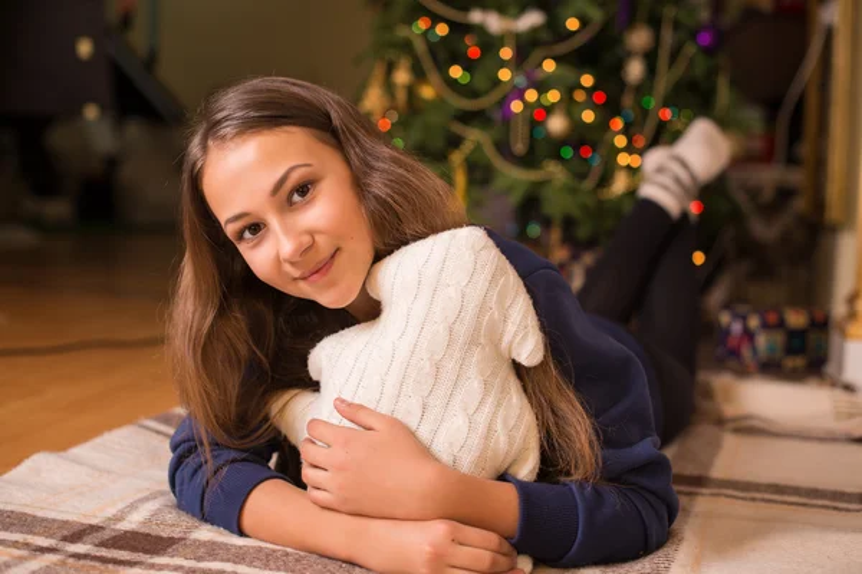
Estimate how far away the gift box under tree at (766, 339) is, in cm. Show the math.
Edge pixels: (717, 337), (828, 339)
Actual span ~ 27.3 cm
Apparent span = sqrt((828 - 717)**2 + (339 - 337)**2) = 111 px
Focal length ~ 880 px
Distance from the camera = focal length * actual span / apparent span = 880 * 27.3 / 111 = 216.4 cm
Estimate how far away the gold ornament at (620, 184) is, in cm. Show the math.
Edge pixels: (624, 168), (615, 196)
Actual span ~ 8.5 cm
Apparent span = sqrt((624 - 615)**2 + (196 - 168)**2) = 29 px
Distance from the camera = focal length * actual span / apparent span = 880 * 8.5 / 29 = 257.9 cm
